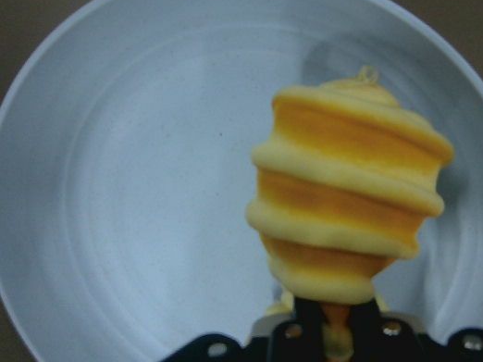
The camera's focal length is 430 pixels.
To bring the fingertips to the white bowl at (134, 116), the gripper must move 77 mm left, 65 mm up and 18 mm forward.
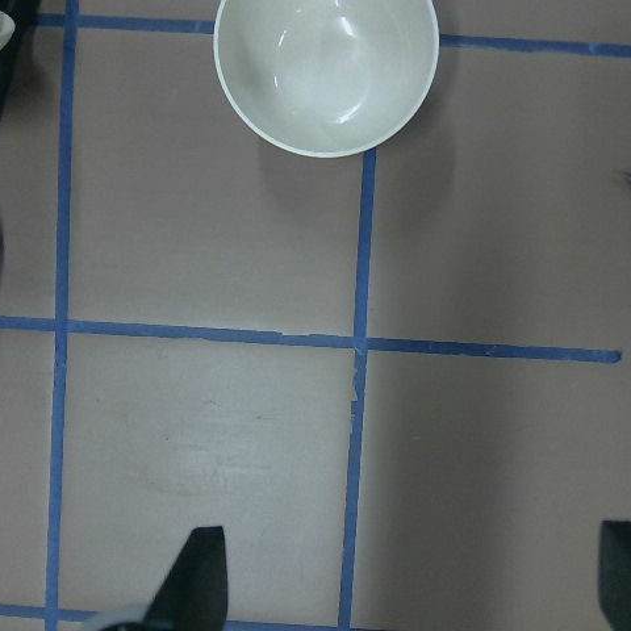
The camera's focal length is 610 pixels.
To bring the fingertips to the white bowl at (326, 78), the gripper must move 41 mm left, 205 mm up and 332 mm forward.
